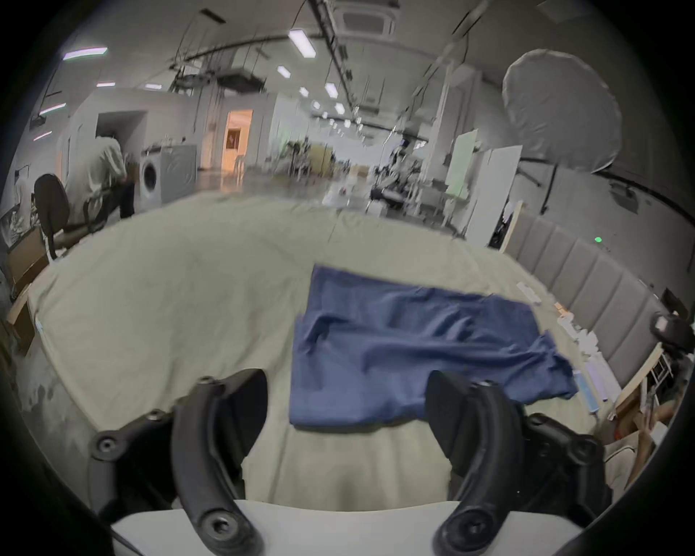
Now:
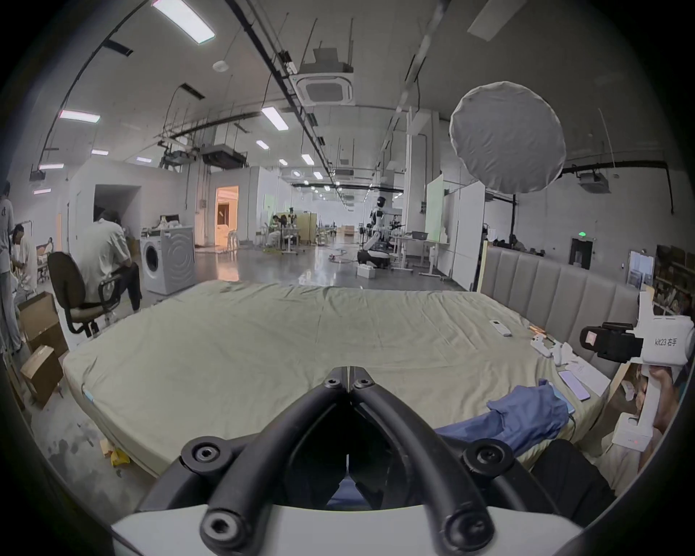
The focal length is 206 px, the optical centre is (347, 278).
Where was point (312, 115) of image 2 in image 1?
[343, 47]
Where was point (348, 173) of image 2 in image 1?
[372, 111]
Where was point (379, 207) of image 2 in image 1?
[402, 148]
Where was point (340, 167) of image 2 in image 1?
[364, 104]
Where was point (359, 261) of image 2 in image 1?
[372, 197]
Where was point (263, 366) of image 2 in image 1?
[248, 282]
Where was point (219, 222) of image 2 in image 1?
[228, 146]
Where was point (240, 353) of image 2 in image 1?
[220, 263]
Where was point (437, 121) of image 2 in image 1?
[479, 79]
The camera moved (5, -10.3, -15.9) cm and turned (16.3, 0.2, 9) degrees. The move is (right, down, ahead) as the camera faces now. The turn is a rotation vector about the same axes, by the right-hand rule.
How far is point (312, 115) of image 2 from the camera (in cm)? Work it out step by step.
In image 1: (343, 47)
Lens distortion: too large to triangulate
Depth ≈ 598.3 cm
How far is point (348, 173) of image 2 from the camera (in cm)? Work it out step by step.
In image 1: (372, 111)
Lens distortion: too large to triangulate
Depth ≈ 782.8 cm
